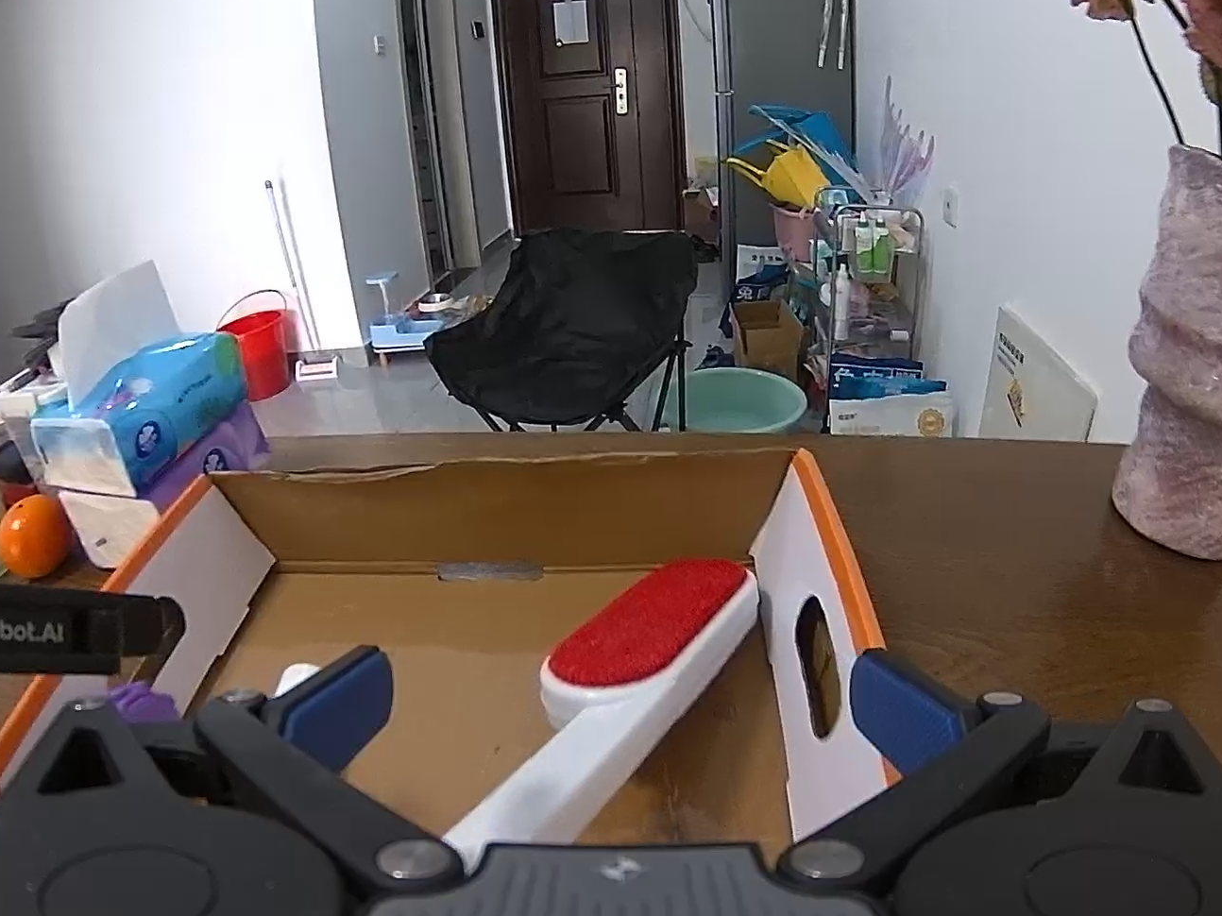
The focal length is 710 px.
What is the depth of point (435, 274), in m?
3.508
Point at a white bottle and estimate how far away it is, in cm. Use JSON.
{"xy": [844, 280], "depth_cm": 176.7}
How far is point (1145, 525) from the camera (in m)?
0.358
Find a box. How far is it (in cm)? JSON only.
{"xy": [771, 340], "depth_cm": 207.0}
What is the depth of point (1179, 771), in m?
0.062
